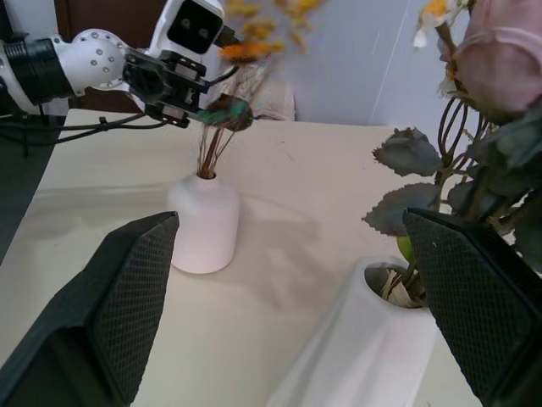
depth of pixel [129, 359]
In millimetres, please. around 66 mm
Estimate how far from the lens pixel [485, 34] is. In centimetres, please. around 11.1 cm
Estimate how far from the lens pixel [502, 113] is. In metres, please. around 0.115 m
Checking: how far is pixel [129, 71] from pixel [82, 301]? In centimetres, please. around 23.2 cm
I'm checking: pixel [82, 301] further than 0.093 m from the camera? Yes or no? no
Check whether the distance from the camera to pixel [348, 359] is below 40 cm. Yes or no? yes
